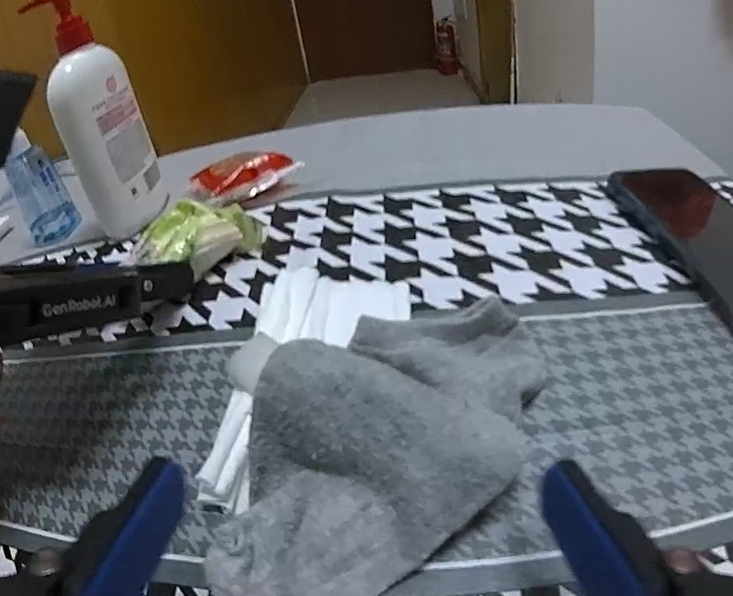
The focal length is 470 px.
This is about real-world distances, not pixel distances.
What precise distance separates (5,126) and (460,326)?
0.19 meters

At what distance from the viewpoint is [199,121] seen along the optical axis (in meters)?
1.65

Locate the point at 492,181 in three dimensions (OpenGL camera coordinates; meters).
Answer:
(0.083, 0.078, -0.299)

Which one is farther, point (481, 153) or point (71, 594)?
point (481, 153)

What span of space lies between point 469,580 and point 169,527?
8.7cm

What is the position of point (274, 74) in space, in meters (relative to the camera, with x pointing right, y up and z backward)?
(-0.562, 1.394, -2.660)

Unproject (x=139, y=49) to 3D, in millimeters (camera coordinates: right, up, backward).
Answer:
(-698, 787, -1197)

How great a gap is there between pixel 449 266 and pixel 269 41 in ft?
9.49

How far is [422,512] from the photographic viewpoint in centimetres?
12.1

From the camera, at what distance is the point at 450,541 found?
0.13 metres

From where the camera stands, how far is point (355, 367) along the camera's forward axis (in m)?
0.14

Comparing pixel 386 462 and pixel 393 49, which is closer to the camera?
pixel 386 462

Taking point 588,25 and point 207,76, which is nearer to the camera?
point 588,25

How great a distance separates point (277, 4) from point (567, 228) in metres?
3.27

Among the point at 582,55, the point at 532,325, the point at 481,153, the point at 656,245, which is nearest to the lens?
the point at 532,325

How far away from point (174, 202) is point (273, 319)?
21.2 centimetres

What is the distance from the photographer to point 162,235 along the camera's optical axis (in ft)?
0.79

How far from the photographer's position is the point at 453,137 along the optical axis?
362 mm

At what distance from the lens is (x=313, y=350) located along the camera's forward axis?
5.59 inches

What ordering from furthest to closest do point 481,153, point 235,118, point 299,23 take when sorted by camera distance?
point 299,23 > point 235,118 > point 481,153

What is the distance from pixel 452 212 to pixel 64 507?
255 mm

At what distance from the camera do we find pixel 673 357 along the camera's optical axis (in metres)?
0.17

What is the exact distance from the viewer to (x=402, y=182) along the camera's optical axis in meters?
0.31
